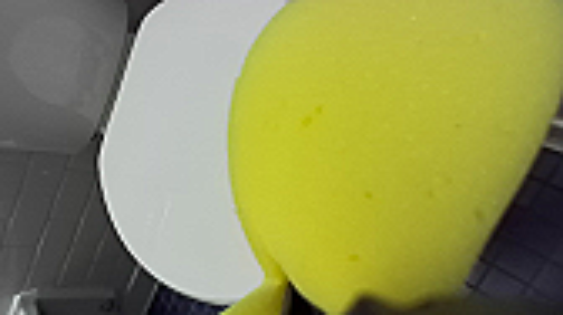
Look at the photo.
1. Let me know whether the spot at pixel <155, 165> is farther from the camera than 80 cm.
no
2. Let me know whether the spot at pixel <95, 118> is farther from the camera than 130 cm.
no
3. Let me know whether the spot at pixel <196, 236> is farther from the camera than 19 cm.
yes
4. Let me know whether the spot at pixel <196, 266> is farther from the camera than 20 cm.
yes
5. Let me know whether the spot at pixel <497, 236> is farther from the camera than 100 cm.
no
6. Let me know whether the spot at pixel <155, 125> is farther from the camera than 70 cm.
no
